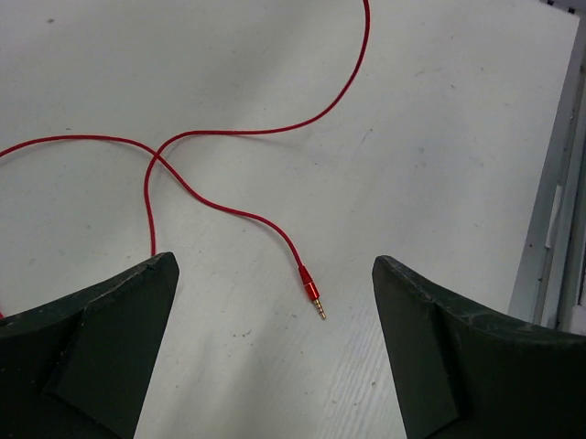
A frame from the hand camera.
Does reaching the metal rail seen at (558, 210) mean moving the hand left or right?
My answer: right.
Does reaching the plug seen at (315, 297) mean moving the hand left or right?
My answer: right.
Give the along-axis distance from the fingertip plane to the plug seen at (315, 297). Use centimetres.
That'd be 3.5 cm.
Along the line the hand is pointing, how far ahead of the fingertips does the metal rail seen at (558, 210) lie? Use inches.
Estimated 5.0 in.
